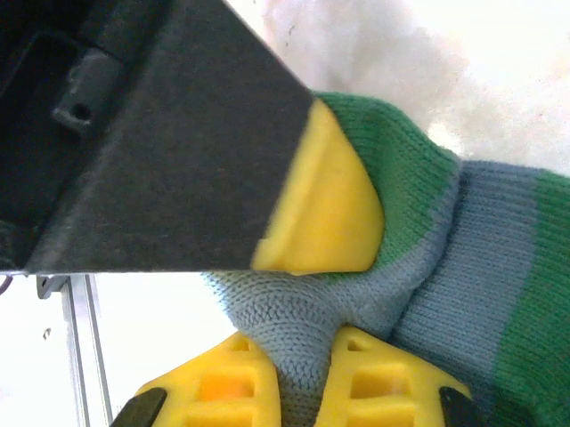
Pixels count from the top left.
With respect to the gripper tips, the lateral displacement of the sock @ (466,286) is 4.2 centimeters to the right.
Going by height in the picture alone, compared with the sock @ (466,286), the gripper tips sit lower.
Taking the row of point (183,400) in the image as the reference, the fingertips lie above it.
